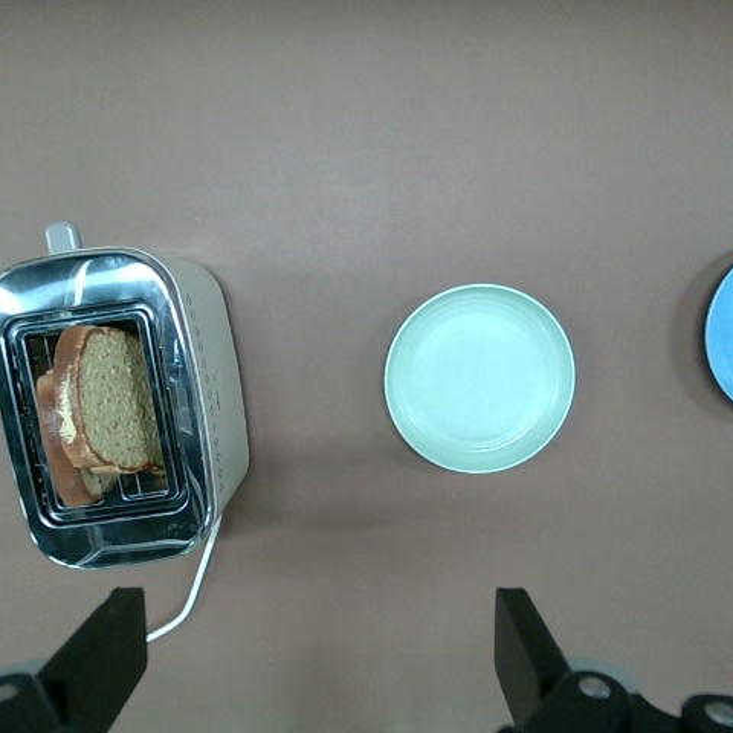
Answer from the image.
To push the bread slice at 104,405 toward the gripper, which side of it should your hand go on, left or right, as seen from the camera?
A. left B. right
A
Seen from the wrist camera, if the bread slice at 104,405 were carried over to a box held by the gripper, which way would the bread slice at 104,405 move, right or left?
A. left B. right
B
